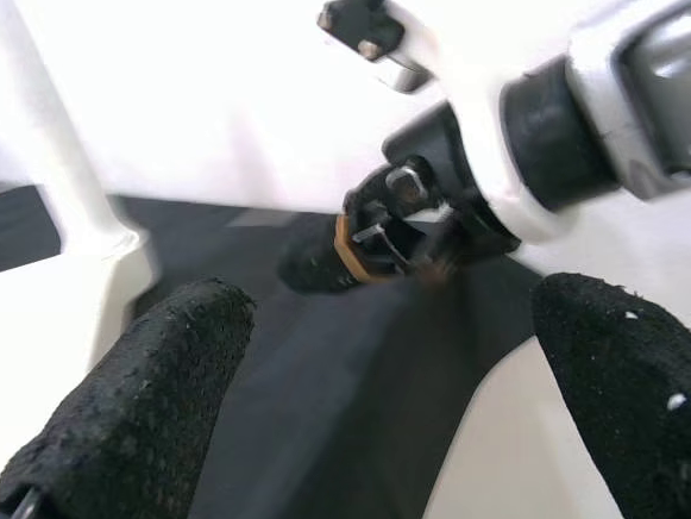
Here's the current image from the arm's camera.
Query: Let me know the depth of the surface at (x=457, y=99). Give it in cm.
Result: Close to 14.7 centimeters.
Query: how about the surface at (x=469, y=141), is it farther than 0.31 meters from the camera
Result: no
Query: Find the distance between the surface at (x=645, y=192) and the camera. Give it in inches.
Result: It's roughly 5.0 inches from the lens.
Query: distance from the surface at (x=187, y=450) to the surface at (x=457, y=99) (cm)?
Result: ~12.1 centimeters
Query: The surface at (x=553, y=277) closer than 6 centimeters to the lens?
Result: no
